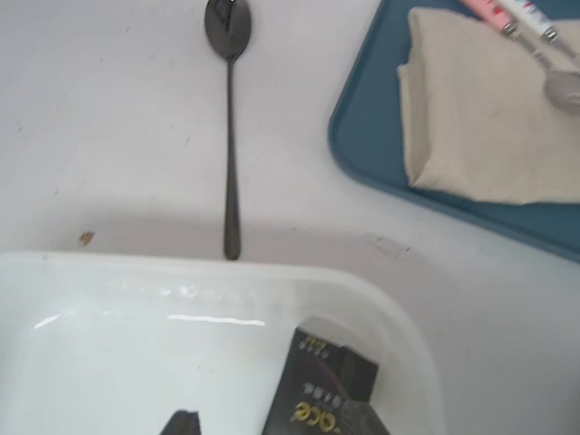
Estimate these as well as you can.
distance pixel [507, 402] to the beige cloth near [497, 133] (cm) = 14.2
depth to the black spoon (cm) = 27.2
box pixel = [32, 378]
